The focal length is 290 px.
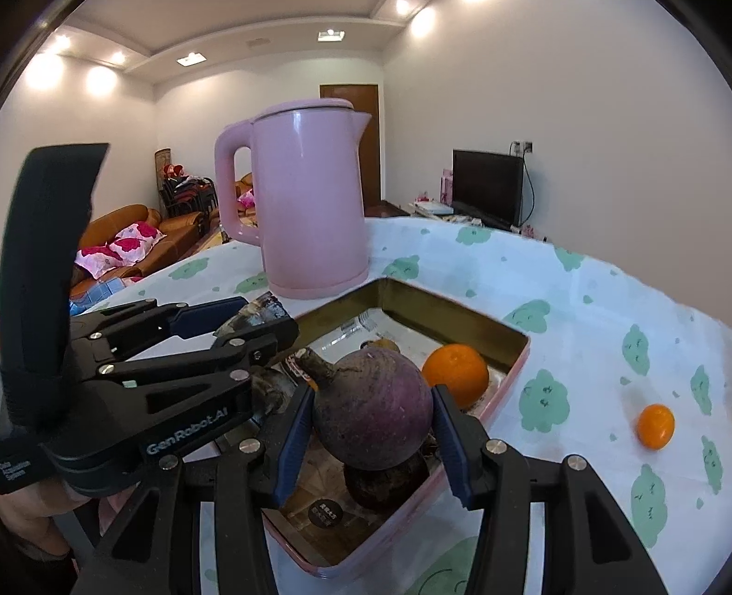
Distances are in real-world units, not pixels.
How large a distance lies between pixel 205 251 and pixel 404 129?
3447 millimetres

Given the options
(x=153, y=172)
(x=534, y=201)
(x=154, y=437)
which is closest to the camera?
(x=154, y=437)

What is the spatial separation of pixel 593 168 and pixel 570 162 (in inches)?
6.37

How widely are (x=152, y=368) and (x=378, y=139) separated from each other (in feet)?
14.827

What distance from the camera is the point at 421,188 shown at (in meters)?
2.964

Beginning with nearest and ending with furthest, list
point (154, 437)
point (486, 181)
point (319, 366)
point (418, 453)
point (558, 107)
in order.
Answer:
point (154, 437)
point (319, 366)
point (418, 453)
point (558, 107)
point (486, 181)

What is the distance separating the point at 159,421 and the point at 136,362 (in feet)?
0.126

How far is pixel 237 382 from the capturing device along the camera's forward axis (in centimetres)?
9.0

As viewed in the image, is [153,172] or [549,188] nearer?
[549,188]

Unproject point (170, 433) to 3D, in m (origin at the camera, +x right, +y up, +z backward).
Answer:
(-0.059, -0.039, -0.063)

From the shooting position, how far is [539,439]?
0.151 meters

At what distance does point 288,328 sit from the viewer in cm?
15.6

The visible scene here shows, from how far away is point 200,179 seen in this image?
126.85 inches

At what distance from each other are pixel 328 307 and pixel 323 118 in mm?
196

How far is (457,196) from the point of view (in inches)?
80.95

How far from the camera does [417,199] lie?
94.70 inches

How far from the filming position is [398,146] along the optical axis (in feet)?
11.070

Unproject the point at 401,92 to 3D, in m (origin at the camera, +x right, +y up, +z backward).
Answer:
(0.438, 2.614, -2.923)

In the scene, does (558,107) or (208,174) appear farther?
(208,174)

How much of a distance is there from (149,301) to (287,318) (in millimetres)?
95

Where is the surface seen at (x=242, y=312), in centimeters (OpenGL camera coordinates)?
(-7.4, -0.8, -16.0)

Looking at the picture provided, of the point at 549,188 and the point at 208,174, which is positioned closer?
the point at 549,188

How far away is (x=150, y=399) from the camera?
0.228 feet
